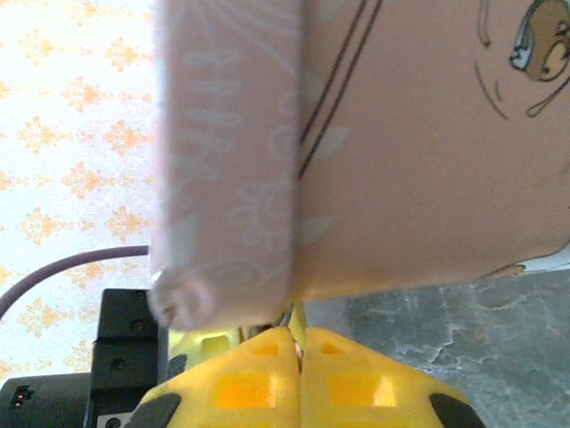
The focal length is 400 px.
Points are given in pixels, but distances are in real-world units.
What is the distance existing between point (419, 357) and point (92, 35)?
2.394 ft

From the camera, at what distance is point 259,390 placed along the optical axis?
0.243 feet

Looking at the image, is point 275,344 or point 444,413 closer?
point 444,413

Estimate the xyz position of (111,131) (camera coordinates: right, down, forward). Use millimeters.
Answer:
(-289, -137, 676)

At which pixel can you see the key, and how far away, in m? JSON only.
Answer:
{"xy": [292, 344], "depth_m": 0.083}

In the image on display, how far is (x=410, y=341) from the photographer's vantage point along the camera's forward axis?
15.1 cm

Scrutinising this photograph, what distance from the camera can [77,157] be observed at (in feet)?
2.174

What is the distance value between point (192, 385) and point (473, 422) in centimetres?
4.4

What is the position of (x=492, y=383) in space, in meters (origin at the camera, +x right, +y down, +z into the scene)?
(0.058, 0.048, 0.112)

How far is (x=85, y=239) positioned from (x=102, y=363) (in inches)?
21.27

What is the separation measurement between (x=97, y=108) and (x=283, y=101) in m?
0.707

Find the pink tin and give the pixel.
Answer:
[435,107]

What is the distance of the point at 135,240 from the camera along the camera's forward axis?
2.241 feet

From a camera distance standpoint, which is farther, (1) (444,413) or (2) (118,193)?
(2) (118,193)

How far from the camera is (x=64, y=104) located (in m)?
0.658

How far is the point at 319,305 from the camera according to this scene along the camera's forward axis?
243 millimetres

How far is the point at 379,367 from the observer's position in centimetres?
7.3

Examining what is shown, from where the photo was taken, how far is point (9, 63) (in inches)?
25.10

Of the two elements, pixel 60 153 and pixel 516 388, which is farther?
pixel 60 153
